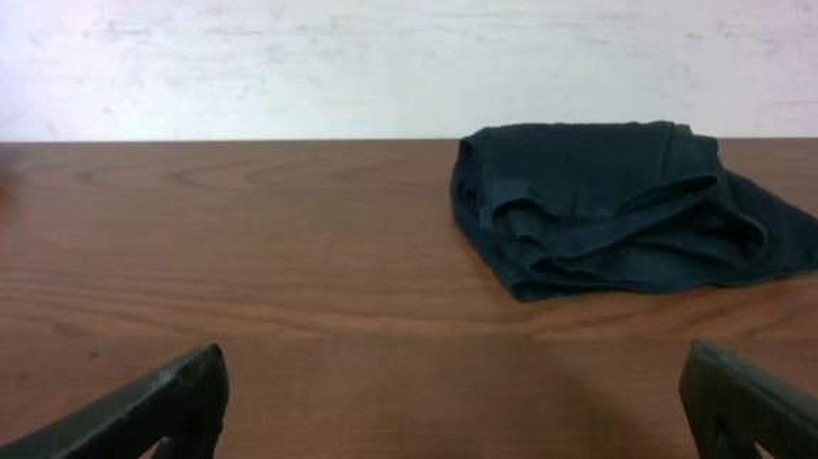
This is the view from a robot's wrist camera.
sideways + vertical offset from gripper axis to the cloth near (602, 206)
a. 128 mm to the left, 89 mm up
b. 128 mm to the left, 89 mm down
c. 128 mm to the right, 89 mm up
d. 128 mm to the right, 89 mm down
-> d.
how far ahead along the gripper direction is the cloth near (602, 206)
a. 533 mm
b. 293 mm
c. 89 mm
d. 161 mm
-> b.
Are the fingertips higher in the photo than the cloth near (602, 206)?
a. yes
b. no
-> b.
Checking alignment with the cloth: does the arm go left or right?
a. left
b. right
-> b.
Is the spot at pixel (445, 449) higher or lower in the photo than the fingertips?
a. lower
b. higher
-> a.
